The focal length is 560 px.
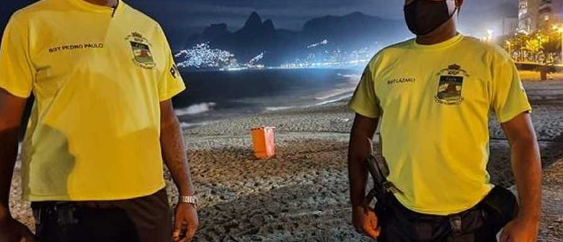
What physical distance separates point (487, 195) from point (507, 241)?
190 millimetres

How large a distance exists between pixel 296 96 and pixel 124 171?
172 ft

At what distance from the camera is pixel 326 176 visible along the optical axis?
33.3 ft

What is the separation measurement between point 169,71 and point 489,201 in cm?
140

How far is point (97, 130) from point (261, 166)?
31.4ft

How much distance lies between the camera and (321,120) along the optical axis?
69.0 feet

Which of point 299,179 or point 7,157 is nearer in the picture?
point 7,157

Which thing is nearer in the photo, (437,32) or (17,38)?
(17,38)

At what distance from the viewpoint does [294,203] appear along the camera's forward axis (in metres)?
8.16

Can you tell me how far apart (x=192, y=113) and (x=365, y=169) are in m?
38.5

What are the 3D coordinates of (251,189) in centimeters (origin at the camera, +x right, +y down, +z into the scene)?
(-50, 115, 938)

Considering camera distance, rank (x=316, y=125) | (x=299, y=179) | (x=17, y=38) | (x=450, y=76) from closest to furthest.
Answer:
(x=17, y=38) < (x=450, y=76) < (x=299, y=179) < (x=316, y=125)

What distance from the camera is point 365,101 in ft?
8.34

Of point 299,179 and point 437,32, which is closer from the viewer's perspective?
point 437,32

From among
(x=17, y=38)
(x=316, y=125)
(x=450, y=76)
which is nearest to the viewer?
(x=17, y=38)

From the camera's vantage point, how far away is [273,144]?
12.8 m

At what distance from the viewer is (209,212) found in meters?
8.01

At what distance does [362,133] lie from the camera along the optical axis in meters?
2.60

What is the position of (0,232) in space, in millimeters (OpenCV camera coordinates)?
(-970, 387, 1927)

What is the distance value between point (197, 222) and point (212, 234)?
4.41m

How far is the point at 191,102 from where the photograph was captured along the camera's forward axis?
5503 cm

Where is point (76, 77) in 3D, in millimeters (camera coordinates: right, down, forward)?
(-700, -147, 1908)

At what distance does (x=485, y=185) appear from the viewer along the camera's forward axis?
227 cm
